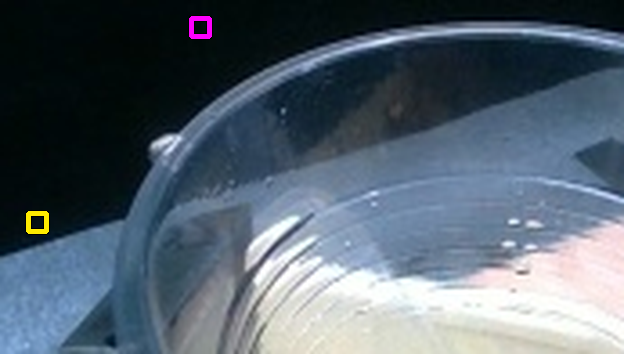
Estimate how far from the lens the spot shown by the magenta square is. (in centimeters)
Around 109 cm

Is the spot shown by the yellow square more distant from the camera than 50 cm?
Yes

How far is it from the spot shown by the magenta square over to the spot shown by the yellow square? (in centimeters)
Around 39 cm

